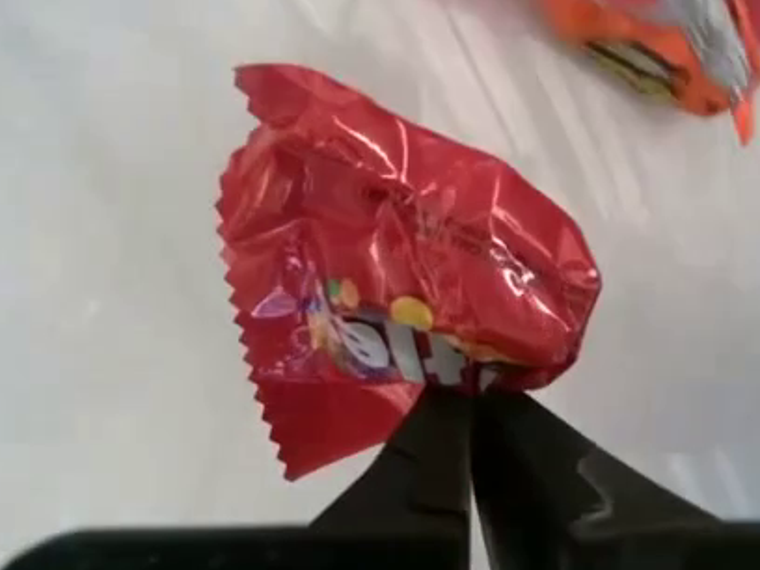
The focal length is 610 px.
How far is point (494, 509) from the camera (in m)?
0.09
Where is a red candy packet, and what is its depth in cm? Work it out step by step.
Position in the image: (414, 274)
Edges: (332, 81), (445, 385)
Apparent span = √((445 − 332)² + (385 − 81)²) = 324 px
True span ≈ 4.7 cm
Distance = focal length × true span / apparent span = 610 × 4.7 / 324 = 8.8 cm
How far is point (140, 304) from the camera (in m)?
0.18
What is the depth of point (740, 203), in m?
0.19
